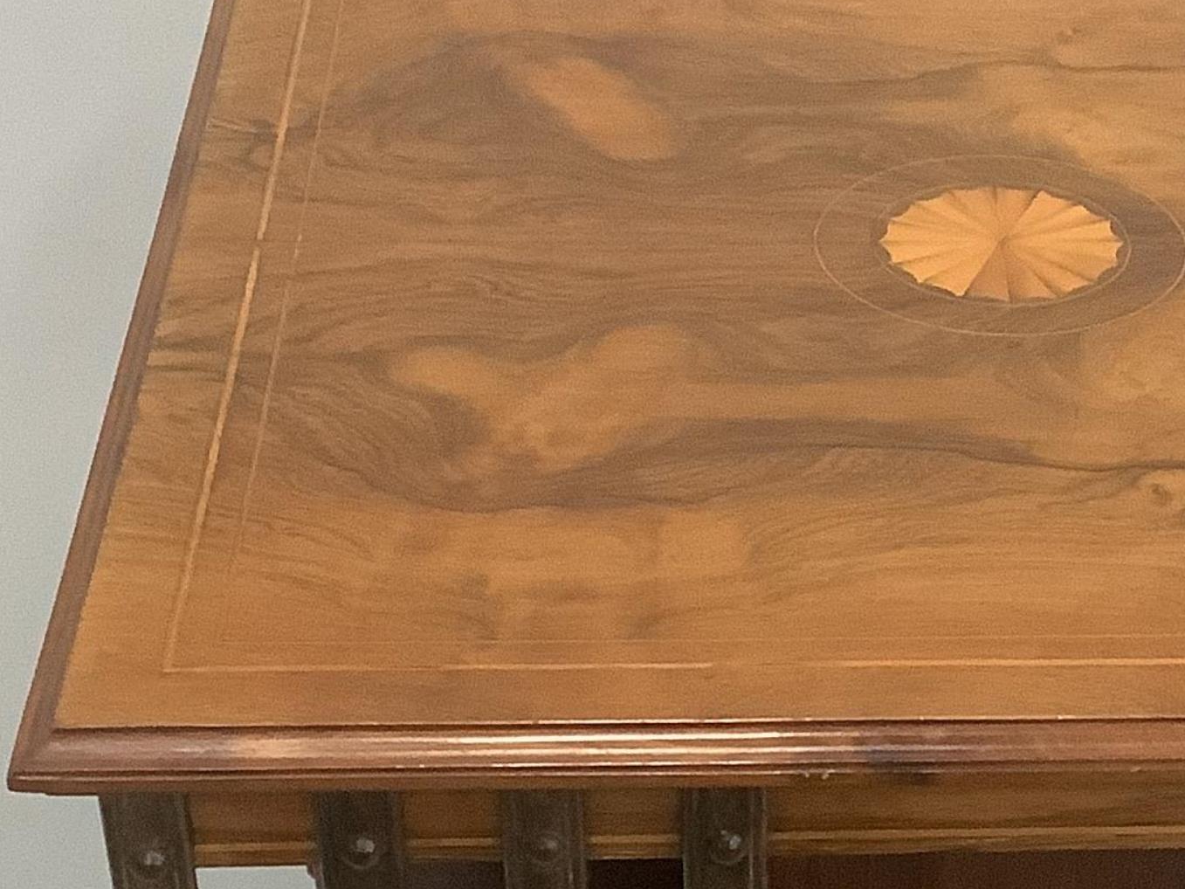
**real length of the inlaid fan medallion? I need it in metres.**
Estimated 0.07m.

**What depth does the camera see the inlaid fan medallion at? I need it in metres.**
Close to 1.40m.

